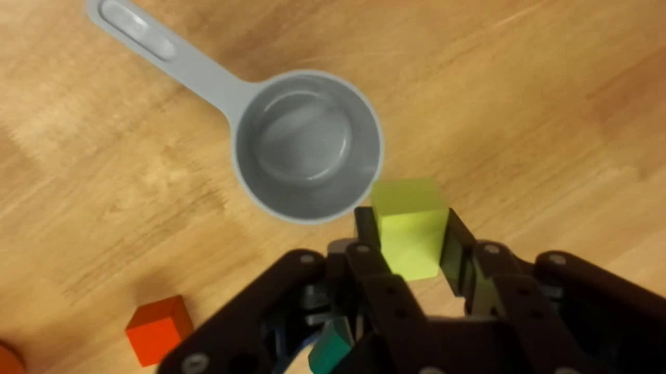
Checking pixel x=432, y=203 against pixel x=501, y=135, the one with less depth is pixel x=432, y=203.
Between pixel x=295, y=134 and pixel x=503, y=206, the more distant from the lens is pixel x=503, y=206.
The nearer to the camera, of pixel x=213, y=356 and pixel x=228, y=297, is pixel x=213, y=356.
